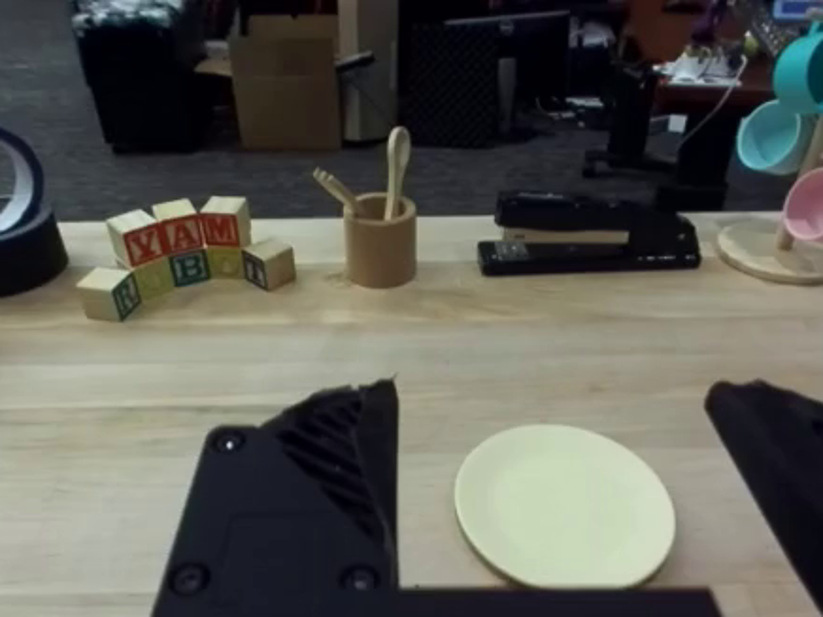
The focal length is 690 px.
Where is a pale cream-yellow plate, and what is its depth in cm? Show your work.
Location: (561, 499)
Edge pixels: (455, 506), (672, 506)
Size in the image = 672 − 455 = 217 px
Real size ≈ 11.5 cm
Distance = focal length × real size / size in the image = 690 × 11.5 / 217 = 36.6 cm
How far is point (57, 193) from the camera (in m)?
2.888
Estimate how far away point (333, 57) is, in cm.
297.0
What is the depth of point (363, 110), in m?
3.159
